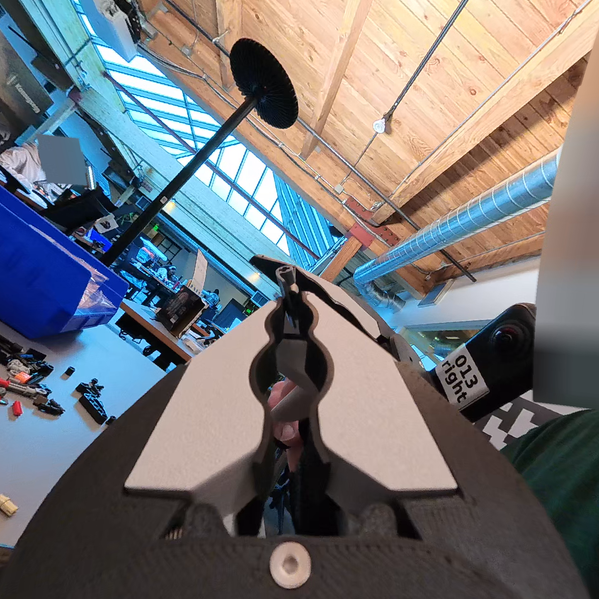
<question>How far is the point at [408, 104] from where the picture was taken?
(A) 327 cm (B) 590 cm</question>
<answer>(A) 327 cm</answer>
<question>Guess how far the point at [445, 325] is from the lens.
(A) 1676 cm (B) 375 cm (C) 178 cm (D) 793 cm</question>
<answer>(B) 375 cm</answer>
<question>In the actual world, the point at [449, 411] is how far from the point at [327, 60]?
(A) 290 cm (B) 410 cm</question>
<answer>(B) 410 cm</answer>
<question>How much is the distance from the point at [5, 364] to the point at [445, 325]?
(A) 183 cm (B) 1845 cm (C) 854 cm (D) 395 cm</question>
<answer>(D) 395 cm</answer>
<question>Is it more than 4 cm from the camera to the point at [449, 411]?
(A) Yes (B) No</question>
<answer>(A) Yes</answer>
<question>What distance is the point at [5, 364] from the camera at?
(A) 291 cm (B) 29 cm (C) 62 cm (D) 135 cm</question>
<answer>(B) 29 cm</answer>
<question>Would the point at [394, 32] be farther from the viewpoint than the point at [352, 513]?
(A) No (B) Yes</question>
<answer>(B) Yes</answer>
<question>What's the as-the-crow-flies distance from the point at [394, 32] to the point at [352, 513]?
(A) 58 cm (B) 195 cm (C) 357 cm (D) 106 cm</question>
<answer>(C) 357 cm</answer>
